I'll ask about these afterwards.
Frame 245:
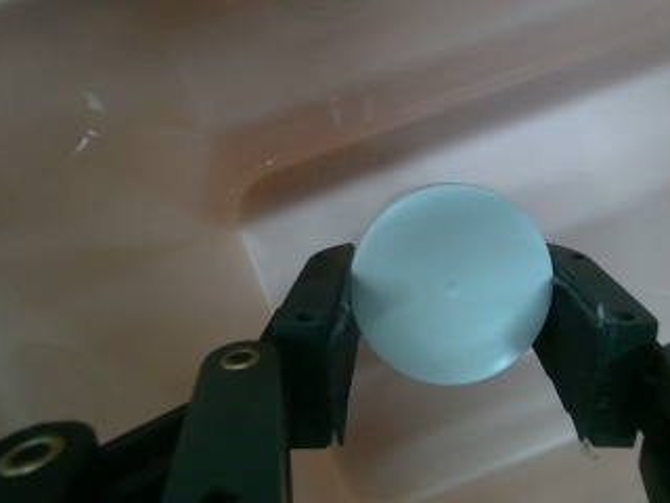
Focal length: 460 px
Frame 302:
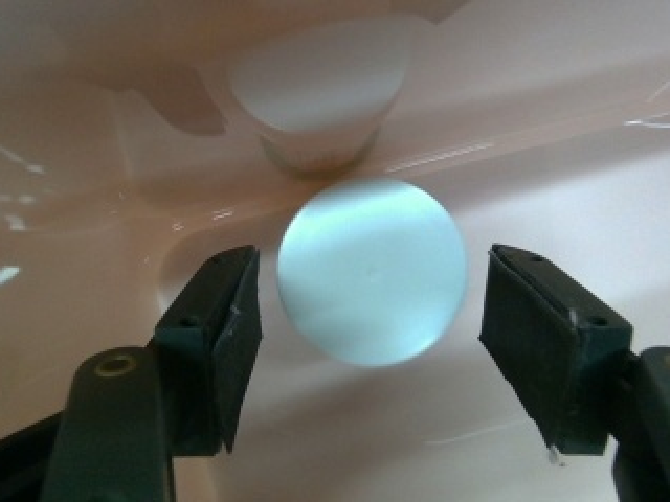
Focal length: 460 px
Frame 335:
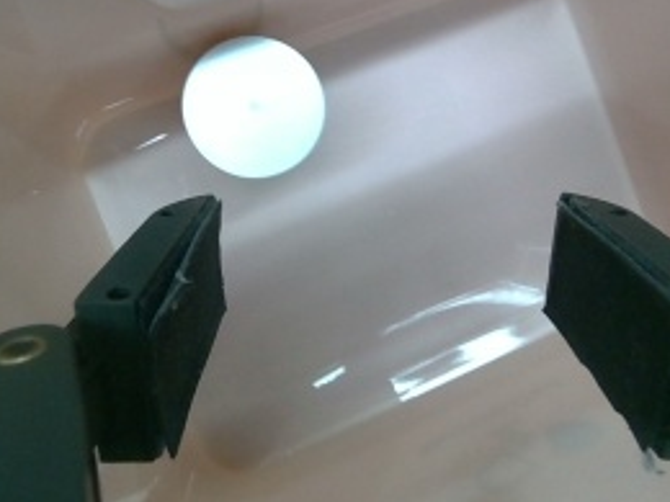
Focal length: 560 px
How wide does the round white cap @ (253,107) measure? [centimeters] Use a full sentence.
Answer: The real width of the round white cap @ (253,107) is roughly 4.0 centimetres.
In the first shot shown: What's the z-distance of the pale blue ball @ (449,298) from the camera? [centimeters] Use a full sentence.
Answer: In camera coordinates, the pale blue ball @ (449,298) has a depth of 8.5 centimetres.
